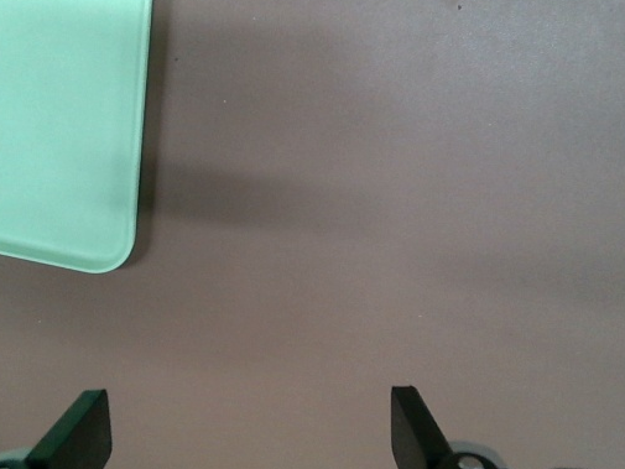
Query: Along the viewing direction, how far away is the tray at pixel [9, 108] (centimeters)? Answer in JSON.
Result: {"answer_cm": 31.4}
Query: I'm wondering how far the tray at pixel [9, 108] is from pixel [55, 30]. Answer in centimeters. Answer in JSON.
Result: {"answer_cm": 6.6}
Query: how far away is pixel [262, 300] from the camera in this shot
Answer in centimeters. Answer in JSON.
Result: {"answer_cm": 36.6}
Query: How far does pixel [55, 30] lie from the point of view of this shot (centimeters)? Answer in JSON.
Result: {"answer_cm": 29.3}
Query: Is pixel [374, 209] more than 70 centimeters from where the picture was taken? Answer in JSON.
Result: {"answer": false}
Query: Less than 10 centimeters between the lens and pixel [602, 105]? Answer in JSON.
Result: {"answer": false}
